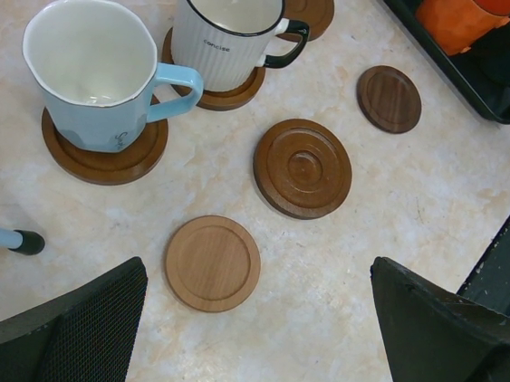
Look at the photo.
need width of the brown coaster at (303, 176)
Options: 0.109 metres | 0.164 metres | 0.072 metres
0.109 metres
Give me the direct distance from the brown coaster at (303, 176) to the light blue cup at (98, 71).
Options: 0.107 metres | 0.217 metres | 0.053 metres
0.217 metres
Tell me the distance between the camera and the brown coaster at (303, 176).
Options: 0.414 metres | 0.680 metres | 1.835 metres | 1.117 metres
0.414 metres
